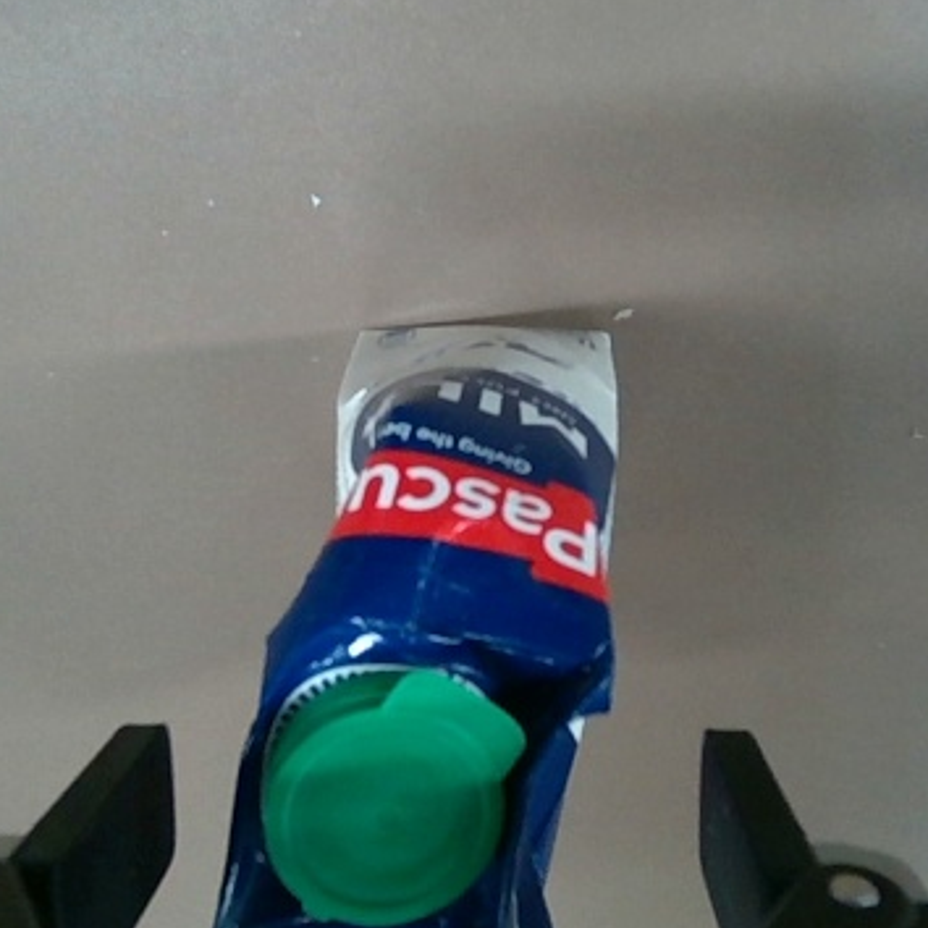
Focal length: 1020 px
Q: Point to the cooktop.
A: Not found.
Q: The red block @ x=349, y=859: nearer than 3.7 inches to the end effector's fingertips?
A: Not in frame.
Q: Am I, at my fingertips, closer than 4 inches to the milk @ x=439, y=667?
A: Yes.
